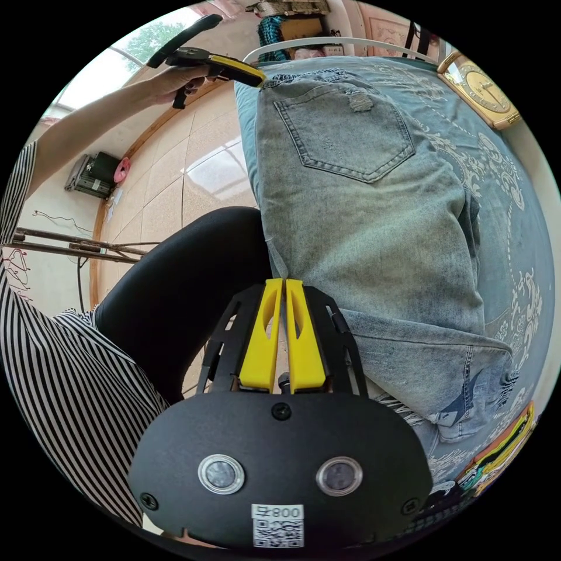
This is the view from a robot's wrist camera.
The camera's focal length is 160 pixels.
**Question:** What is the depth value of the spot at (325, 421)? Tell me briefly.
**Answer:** That's 41 mm.

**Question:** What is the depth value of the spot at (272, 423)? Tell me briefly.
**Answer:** That's 41 mm.

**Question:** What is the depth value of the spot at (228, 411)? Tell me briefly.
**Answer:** That's 43 mm.

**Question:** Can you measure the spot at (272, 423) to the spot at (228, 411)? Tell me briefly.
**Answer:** It comes to 15 mm.

